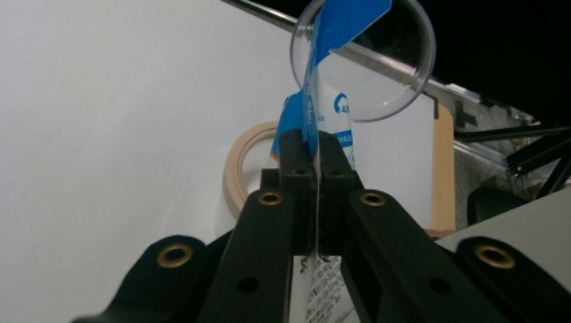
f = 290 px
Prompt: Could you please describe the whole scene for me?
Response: A black gripper is holding a thin blue and white packet upright above a white surface. A beige ring and a clear round dish lie beyond it. A dark area with metal parts can be seen past the edge of the surface.

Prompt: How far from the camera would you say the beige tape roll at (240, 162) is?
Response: 17.1 centimetres

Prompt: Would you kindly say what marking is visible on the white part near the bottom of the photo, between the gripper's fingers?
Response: It has small dark printed marks that look like lines of text.

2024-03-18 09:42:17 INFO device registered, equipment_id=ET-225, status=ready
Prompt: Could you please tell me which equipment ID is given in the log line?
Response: ET-225

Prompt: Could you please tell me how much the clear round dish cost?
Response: Sorry, the photo can't show that.

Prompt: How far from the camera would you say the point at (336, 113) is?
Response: 12.3 centimetres

